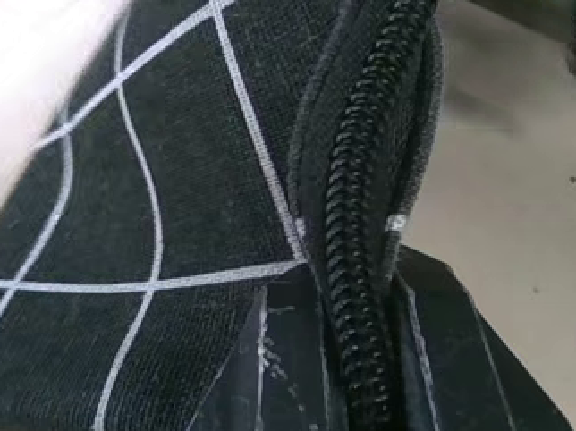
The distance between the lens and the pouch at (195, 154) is 5.2 inches.
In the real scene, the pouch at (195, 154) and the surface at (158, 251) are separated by 0.8 inches, point to point.
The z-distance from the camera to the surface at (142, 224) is 5.5 inches.
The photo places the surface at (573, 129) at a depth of 6.6 inches.
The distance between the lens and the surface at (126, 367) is 4.8 inches.
